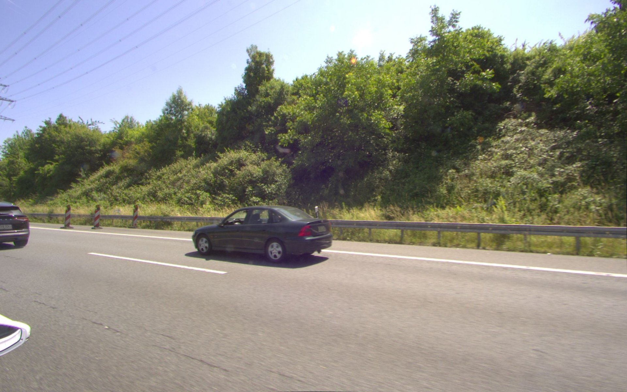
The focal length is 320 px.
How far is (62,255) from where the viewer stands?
30.1ft

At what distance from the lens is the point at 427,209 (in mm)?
14730

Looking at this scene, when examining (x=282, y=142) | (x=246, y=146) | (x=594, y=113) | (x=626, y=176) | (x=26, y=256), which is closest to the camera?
(x=26, y=256)

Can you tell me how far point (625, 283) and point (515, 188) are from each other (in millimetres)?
8228

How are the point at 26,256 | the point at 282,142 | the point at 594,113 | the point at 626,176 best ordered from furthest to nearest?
the point at 282,142 → the point at 594,113 → the point at 626,176 → the point at 26,256

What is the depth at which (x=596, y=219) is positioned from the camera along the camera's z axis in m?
11.1

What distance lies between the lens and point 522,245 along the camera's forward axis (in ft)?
33.0

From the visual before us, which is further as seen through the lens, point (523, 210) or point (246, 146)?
point (246, 146)

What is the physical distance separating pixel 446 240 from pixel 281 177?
12.2m

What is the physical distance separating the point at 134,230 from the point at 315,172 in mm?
11188

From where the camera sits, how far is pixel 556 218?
1186cm

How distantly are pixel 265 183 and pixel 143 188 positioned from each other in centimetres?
1542

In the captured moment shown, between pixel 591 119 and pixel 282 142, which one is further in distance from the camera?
pixel 282 142

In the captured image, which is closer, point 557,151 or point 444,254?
point 444,254

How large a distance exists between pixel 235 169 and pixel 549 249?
1929 cm

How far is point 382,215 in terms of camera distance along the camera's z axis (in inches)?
588

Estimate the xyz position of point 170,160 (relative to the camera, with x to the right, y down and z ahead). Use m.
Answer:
(-15.65, -4.34, 35.09)

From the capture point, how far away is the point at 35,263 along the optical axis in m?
8.01

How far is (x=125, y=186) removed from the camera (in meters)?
31.3

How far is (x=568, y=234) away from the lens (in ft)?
31.9

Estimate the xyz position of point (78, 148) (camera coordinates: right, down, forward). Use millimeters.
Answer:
(-30140, -6601, 41046)

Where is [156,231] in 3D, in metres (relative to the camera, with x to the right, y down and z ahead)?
(-8.72, 1.57, 17.78)

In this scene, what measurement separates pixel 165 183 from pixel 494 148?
87.5 ft
